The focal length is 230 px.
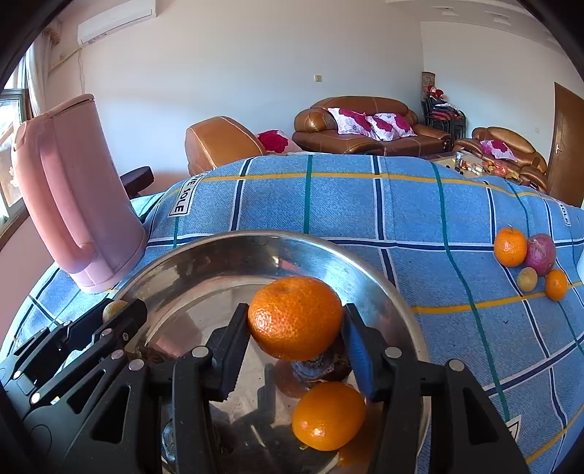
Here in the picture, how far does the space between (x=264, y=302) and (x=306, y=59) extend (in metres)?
2.823

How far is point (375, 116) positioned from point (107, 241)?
2.865 metres

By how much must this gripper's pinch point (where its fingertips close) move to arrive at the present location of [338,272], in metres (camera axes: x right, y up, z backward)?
(0.031, 0.021, -0.033)

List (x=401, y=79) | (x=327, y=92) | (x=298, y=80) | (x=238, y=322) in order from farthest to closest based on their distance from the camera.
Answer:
(x=401, y=79) → (x=327, y=92) → (x=298, y=80) → (x=238, y=322)

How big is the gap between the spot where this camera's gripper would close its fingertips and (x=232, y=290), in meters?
0.081

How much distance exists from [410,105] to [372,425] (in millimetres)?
4226

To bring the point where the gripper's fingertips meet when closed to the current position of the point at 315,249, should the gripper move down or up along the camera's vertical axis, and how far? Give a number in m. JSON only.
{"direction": "up", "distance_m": 0.037}

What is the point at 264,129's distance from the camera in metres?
2.147

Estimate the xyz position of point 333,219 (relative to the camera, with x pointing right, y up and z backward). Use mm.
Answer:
(40, 33, -229)

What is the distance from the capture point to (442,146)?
2327mm

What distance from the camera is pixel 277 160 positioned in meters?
0.258

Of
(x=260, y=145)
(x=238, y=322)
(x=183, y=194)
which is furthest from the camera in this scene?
(x=260, y=145)

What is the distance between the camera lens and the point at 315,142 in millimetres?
2007

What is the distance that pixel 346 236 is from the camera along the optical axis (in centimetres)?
22.1

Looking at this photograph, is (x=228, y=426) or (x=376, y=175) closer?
(x=228, y=426)

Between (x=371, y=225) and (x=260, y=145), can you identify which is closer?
(x=371, y=225)

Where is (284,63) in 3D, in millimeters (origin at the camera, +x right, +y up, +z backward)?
(-105, 2038, -1801)

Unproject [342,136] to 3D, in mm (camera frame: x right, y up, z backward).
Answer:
(445, 1055, -1846)

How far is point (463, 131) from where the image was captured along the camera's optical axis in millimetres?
2565

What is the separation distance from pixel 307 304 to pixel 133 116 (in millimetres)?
2349

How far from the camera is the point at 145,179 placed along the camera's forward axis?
137.4cm

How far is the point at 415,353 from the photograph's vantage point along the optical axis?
3.93 inches

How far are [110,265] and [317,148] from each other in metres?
2.106

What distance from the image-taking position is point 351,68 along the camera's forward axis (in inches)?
83.65

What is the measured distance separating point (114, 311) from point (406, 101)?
4158 millimetres

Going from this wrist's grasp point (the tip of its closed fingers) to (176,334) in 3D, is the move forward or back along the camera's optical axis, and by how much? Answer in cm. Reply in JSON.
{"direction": "forward", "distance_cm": 2.8}
